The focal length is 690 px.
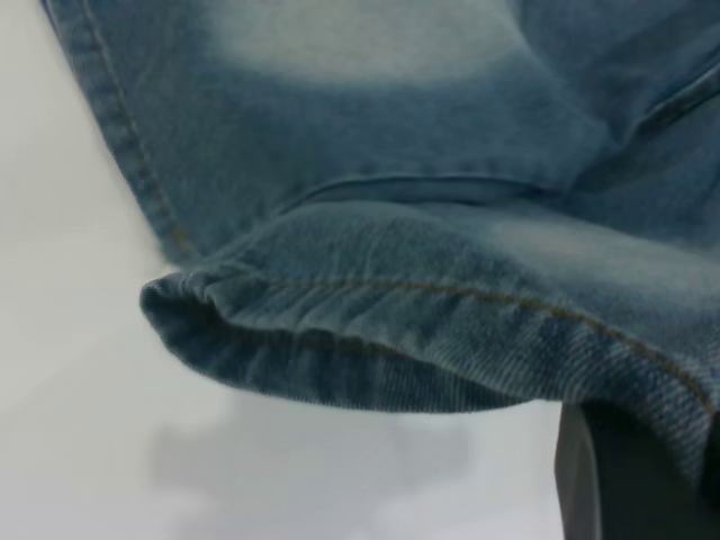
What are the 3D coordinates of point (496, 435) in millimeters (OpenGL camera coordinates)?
(68, -84, -365)

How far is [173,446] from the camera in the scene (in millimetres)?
338

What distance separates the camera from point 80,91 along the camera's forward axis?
1.157ft

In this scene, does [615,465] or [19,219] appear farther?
[19,219]

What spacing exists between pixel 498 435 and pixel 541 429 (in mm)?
24

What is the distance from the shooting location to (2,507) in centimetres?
32.3

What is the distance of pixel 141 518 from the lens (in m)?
0.331

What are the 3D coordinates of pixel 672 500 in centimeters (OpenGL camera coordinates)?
(3.7, -2.7, -8.6)

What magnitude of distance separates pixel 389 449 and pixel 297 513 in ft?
0.182

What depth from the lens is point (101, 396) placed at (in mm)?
336

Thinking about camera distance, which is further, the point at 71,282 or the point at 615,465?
the point at 71,282

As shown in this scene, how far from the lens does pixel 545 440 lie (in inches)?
14.53

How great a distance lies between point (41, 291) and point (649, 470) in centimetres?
31.5

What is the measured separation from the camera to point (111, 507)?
12.99 inches

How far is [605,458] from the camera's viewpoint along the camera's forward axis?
0.096 metres

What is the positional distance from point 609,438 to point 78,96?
33.4cm

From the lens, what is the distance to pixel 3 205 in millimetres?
342

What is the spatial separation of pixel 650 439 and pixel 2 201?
332 millimetres

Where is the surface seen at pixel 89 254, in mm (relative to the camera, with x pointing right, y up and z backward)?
(-138, 12, -344)

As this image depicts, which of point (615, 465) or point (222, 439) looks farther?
point (222, 439)

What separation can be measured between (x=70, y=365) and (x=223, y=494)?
0.097 meters
